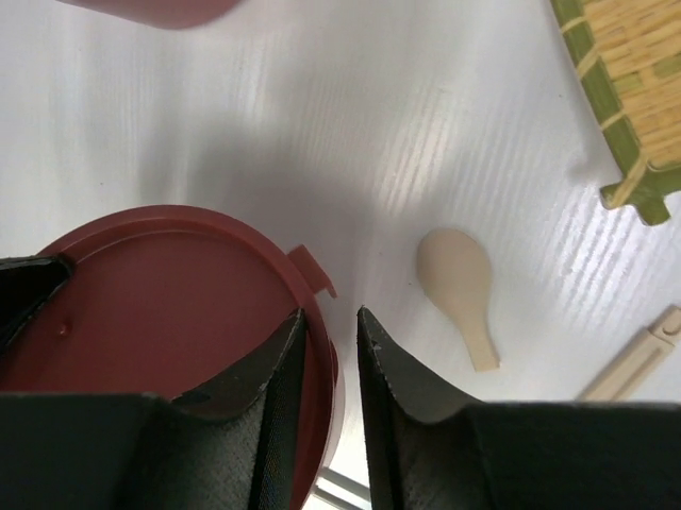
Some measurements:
(1) How far into the scene is pixel 675,364, counting from the camera?
Options: 10.0 cm | 18.4 cm | 2.9 cm | 5.4 cm
Solution: 18.4 cm
(2) which is nearer, pixel 653,109 or pixel 66,99
Options: pixel 66,99 | pixel 653,109
Solution: pixel 653,109
(3) Give the range difference of pixel 19,87 relative to pixel 334,124.
Options: 2.3 cm | 1.4 cm | 4.0 cm | 6.7 cm
Solution: 6.7 cm
(4) Distance of pixel 2,351 from the lens?
Options: 3.7 cm | 7.7 cm | 16.1 cm
Solution: 16.1 cm
